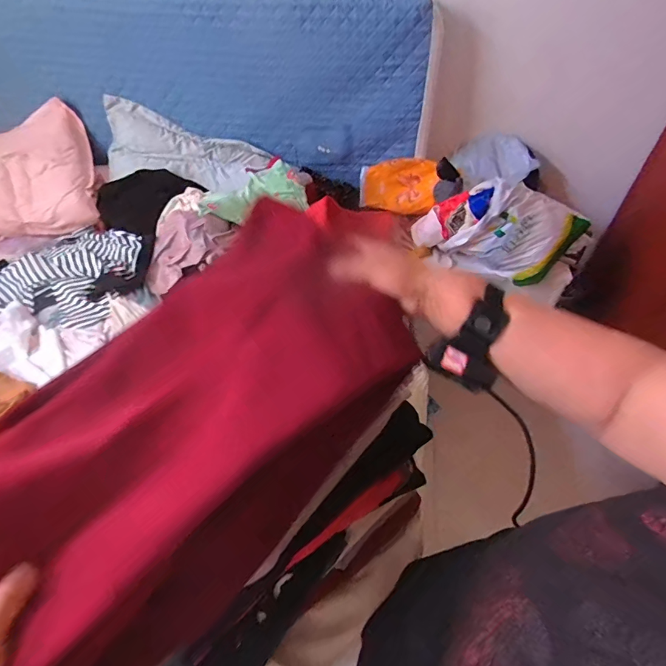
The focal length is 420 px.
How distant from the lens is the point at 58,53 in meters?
1.404

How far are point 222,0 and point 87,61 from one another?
0.511 meters

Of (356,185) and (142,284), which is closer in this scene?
(142,284)

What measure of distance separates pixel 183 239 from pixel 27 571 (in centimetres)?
103.5

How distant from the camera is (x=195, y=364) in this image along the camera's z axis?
44.3cm

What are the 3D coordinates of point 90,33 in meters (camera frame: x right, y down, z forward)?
(-0.794, -0.981, 1.372)

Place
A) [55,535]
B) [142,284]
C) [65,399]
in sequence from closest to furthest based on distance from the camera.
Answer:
[55,535]
[65,399]
[142,284]

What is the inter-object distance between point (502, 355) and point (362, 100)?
1175 mm

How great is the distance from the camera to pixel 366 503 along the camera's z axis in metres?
0.725

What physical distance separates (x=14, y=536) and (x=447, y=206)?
133.8 cm

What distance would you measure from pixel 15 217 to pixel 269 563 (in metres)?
1.533

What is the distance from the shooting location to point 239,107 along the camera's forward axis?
1.492 metres

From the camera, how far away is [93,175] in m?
1.480

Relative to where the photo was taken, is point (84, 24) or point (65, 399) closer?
point (65, 399)

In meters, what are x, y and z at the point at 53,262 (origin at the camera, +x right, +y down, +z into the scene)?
(-0.804, -0.202, 1.202)

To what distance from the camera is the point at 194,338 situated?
1.448ft

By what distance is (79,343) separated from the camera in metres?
1.034

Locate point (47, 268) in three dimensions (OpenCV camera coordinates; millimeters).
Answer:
(-818, -185, 1197)

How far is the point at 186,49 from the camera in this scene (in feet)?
4.632

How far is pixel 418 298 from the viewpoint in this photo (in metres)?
0.442

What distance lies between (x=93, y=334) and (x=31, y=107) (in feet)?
3.534

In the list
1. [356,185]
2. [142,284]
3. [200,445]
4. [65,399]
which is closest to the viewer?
[65,399]
